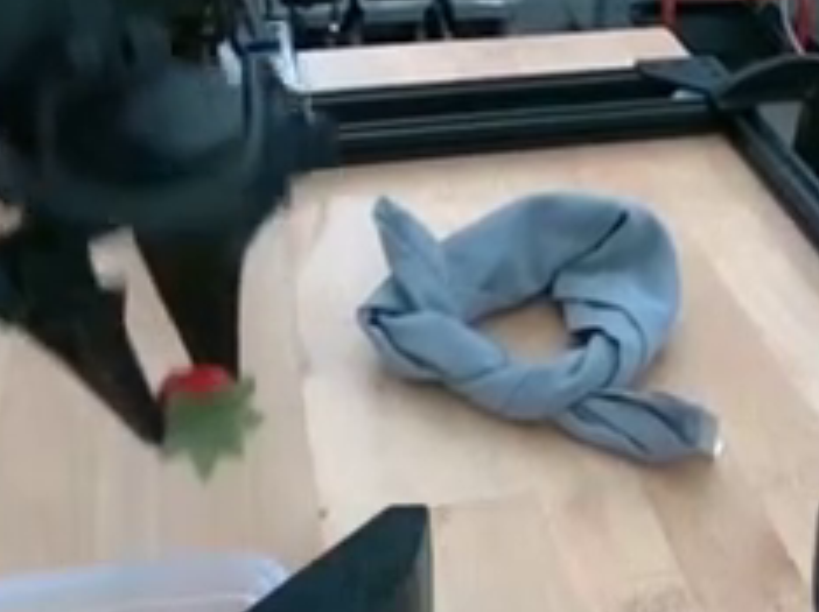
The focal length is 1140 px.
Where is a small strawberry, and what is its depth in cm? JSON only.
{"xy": [208, 400], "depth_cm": 41.9}
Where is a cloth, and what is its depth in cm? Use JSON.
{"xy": [565, 246], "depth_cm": 59.1}
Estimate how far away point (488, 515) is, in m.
0.484
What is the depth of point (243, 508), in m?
0.484
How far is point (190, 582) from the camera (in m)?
0.391
